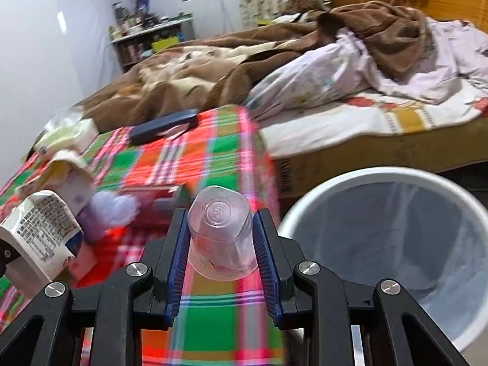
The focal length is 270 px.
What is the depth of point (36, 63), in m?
1.417
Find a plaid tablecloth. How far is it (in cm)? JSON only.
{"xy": [206, 357], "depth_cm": 16.6}
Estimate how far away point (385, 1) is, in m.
1.549
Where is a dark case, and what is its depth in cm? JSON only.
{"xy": [164, 123], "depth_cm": 52.4}
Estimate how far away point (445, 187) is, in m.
0.231
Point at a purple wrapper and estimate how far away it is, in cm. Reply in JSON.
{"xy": [113, 210], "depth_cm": 22.7}
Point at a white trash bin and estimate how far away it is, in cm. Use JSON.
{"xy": [424, 183], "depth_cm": 25.6}
